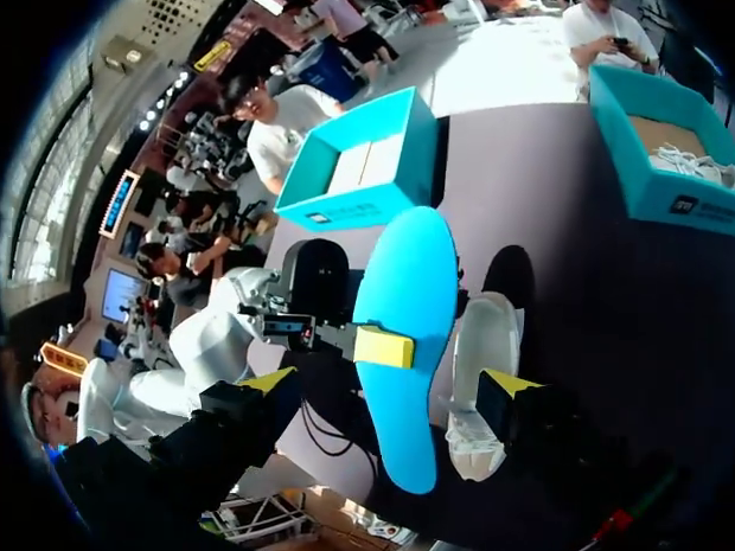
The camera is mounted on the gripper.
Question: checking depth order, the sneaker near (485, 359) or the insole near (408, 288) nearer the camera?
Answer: the insole

